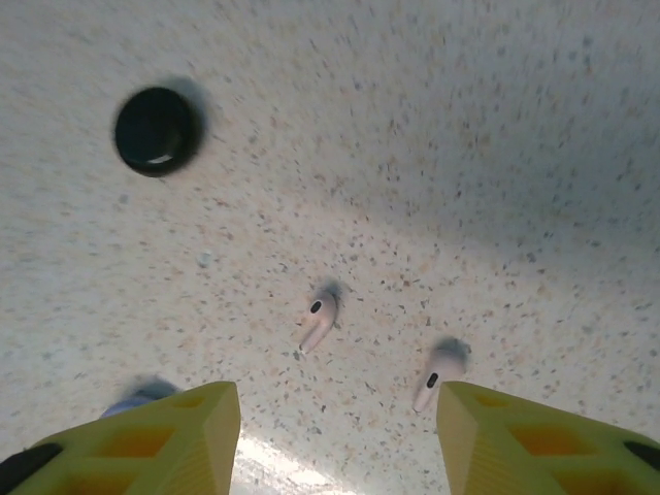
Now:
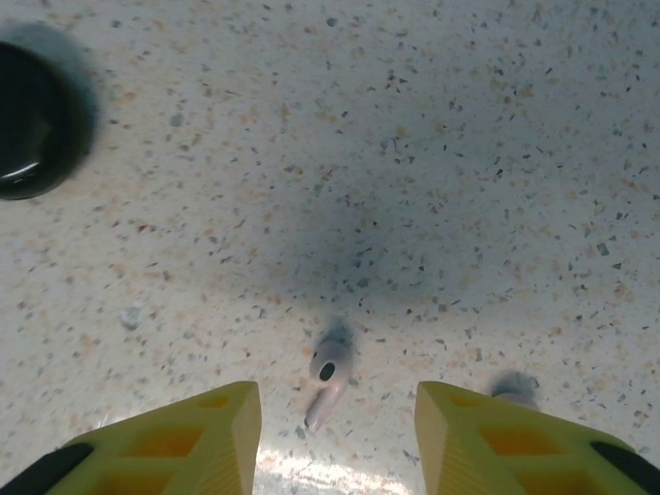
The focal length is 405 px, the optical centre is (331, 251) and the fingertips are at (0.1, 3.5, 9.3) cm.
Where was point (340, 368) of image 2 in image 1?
[327, 310]
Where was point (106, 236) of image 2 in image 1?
[198, 206]
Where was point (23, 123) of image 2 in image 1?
[166, 133]
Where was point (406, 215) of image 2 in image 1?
[389, 216]
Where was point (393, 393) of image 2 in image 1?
[363, 338]
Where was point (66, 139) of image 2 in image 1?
[187, 145]
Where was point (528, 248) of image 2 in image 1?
[474, 249]
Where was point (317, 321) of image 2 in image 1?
[319, 279]
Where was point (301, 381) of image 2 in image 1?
[303, 319]
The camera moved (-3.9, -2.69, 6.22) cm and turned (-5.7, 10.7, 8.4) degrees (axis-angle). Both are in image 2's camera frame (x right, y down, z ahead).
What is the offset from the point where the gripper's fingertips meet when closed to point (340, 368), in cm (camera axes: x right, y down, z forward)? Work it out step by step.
Match in image 1: (327, 310)
Lens distortion: small
Corrected for the turn = (327, 310) rotated by (5.7, -10.7, -8.4) degrees = (257, 276)
Shift in y = 276 - 368 = -92 px
Pixels from centre = 276 - 251 = 25 px
Depth = (focal length * move down - pixels from centre * move ahead) / shift = (405 * (-2.69) - 25 * 6.22) / (-92) = (-1089.45 - 155.5) / (-92) = -1244.95 / (-92) = 13.5 cm
Right of the camera = (x - centre x) * depth / focal length = (340 - 331) * 13.5 / 405 = 0.3 cm
Down from the camera = (y - centre y) * depth / focal length = (368 - 251) * 13.5 / 405 = 3.9 cm
From the fingertips = (right, down, depth) - fingertips = (0.3, 3.9, 13.5) - (0.1, 3.5, 9.3) = (0.2, 0.4, 4.2) cm
Would the fingertips close on that exact spot? no
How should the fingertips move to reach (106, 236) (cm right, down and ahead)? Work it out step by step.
Match in image 1: (198, 206)
Lens distortion: small
Corrected for the turn = (198, 206) rotated by (5.7, -10.7, -8.4) degrees = (96, 187)
Shift in y = 187 - 236 = -49 px
Pixels from centre = 187 - 251 = -64 px
Depth = (focal length * move down - pixels from centre * move ahead) / shift = (405 * (-2.69) - (-64) * 6.22) / (-49) = (-1089.45 - (-398.08)) / (-49) = -691.37 / (-49) = 14.1 cm
Right of the camera = (x - centre x) * depth / focal length = (106 - 331) * 14.1 / 405 = -7.8 cm
Down from the camera = (y - centre y) * depth / focal length = (236 - 251) * 14.1 / 405 = -0.5 cm
From the fingertips = (right, down, depth) - fingertips = (-7.8, -0.5, 14.1) - (0.1, 3.5, 9.3) = (-7.9, -4.0, 4.8) cm
Would the fingertips close on that exact spot? no
